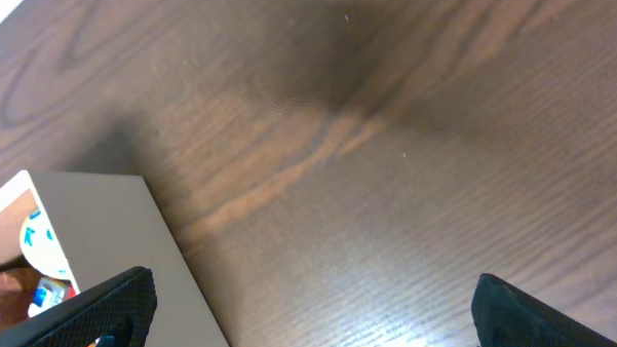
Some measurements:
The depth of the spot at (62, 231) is 21 centimeters.
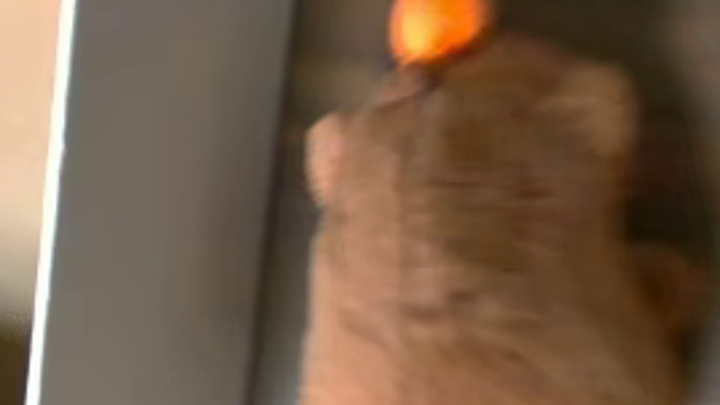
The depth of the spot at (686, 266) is 21 centimeters.
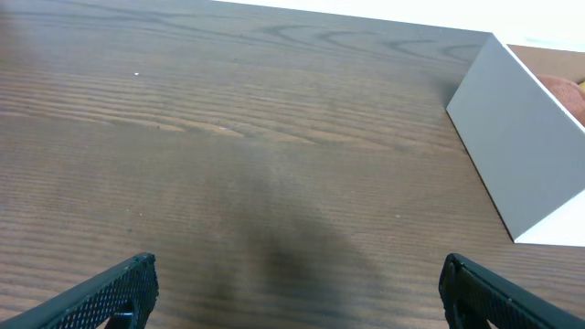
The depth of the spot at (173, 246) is 22 centimeters.
